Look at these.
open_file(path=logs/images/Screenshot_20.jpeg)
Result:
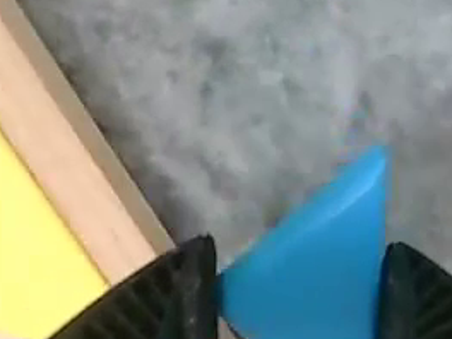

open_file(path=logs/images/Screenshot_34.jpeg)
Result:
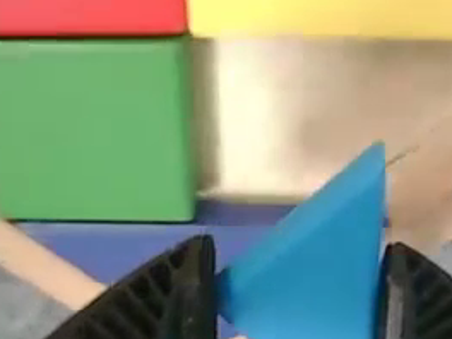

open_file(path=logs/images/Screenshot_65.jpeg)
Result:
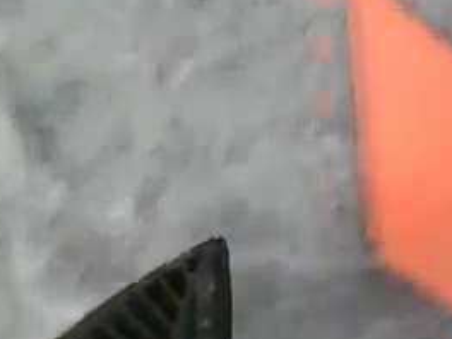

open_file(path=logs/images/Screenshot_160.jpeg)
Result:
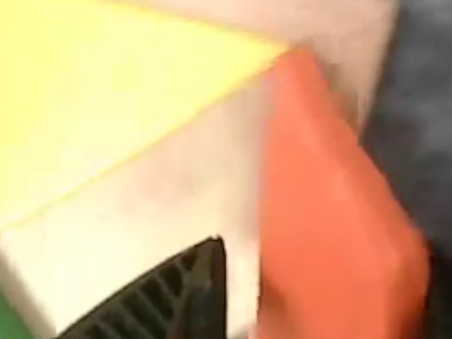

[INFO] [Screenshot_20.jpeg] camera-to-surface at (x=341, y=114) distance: 127 millimetres
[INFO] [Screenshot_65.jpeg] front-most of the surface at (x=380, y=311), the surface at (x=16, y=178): the surface at (x=16, y=178)
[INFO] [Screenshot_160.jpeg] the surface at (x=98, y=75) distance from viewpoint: 124 millimetres
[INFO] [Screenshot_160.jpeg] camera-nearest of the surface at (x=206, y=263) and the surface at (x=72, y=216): the surface at (x=206, y=263)
